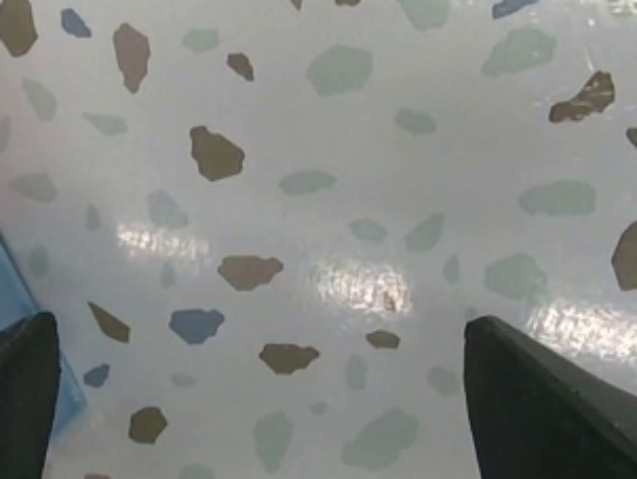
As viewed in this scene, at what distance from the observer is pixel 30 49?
0.862 ft

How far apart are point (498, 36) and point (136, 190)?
4.77 inches

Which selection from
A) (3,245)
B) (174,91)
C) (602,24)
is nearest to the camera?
(602,24)

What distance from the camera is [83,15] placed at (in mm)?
257

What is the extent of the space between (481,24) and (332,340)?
10.6cm

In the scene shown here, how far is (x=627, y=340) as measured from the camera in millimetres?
250

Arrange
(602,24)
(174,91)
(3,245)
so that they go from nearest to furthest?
(602,24) → (174,91) → (3,245)

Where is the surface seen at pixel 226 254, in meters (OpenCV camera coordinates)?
(-0.030, 0.005, 0.266)

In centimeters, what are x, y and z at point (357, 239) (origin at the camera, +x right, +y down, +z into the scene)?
(1.2, 0.0, 25.8)

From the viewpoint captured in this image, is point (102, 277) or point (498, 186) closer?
point (498, 186)

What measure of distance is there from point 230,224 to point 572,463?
0.18 m

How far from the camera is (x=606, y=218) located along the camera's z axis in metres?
0.24

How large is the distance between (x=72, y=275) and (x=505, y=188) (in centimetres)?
14.3

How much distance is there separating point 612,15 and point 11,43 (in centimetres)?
18.3

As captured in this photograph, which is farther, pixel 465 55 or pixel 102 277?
pixel 102 277

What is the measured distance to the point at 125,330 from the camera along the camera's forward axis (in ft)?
0.91

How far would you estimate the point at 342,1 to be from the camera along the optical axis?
0.799 feet

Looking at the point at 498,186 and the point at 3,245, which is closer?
the point at 498,186

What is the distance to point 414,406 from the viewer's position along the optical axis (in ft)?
0.87

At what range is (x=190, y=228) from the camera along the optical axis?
0.27 meters

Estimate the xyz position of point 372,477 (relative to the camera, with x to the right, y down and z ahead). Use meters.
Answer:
(0.017, 0.078, 0.274)

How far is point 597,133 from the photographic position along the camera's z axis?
24.0 centimetres

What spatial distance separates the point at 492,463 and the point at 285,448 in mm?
152
